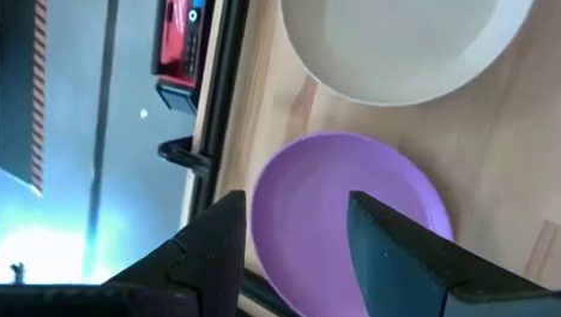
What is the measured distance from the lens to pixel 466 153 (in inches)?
12.74

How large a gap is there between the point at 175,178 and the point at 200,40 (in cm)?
83.6

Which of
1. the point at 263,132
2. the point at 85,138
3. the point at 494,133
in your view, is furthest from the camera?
the point at 85,138

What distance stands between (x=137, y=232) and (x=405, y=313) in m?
1.983

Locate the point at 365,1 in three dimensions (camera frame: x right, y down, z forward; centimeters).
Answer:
(7.5, -13.9, 34.1)

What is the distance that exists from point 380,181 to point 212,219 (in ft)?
0.965

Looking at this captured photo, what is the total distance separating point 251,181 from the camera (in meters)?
0.436

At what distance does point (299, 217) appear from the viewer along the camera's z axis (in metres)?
0.405

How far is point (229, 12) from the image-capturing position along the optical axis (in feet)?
1.294

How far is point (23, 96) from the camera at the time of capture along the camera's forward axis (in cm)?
220.9

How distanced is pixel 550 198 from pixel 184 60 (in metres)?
0.922

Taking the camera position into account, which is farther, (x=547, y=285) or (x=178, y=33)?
(x=178, y=33)

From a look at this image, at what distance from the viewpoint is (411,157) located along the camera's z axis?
1.134 ft

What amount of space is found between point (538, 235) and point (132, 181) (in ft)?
5.858

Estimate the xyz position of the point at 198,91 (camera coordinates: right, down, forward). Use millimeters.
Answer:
(-225, -182, 1046)

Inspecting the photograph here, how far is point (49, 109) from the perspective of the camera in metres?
2.098

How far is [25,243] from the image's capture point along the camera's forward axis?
2.462 meters

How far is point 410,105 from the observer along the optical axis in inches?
12.08

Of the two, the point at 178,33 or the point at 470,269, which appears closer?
the point at 470,269

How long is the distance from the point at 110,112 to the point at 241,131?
5.302 feet

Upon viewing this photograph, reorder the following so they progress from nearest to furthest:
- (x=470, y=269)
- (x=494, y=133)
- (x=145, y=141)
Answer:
(x=470, y=269) → (x=494, y=133) → (x=145, y=141)

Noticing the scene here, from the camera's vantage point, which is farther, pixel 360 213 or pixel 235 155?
pixel 235 155

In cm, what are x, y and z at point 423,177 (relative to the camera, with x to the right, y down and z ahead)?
(11.5, 1.5, 31.7)
